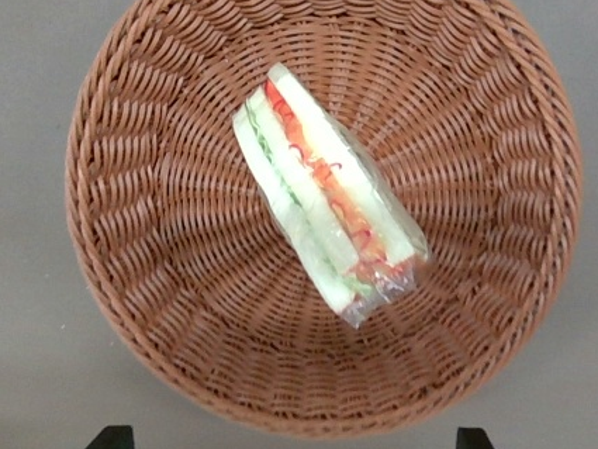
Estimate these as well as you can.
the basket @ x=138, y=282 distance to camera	13.7 inches
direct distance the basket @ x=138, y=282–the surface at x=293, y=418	5.1 inches
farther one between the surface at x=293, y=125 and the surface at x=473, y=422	the surface at x=473, y=422
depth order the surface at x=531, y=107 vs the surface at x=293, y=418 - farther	the surface at x=293, y=418
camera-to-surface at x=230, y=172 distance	13.7 inches
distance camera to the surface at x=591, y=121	13.4 inches
